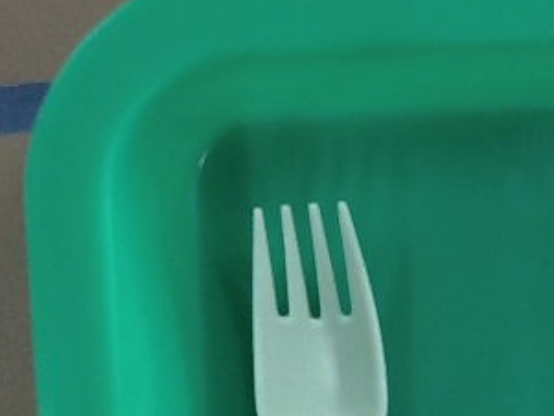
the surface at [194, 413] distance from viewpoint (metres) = 0.168
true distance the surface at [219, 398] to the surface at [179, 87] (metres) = 0.064
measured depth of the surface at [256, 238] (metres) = 0.168
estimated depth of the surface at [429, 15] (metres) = 0.136
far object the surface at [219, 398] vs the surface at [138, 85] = surface at [219, 398]
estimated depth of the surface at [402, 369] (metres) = 0.170
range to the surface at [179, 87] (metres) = 0.144
